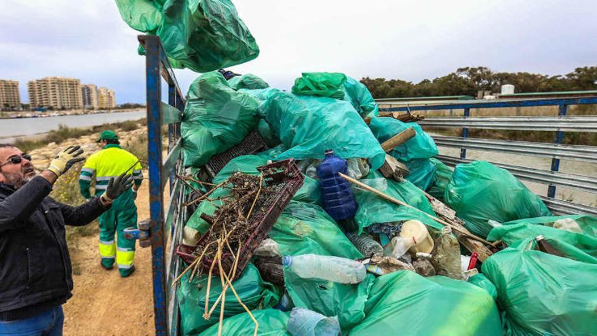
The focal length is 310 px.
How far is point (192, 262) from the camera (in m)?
1.65
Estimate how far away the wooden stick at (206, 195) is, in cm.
228.6
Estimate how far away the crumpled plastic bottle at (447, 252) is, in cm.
205.3
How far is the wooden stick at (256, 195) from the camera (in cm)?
206.8
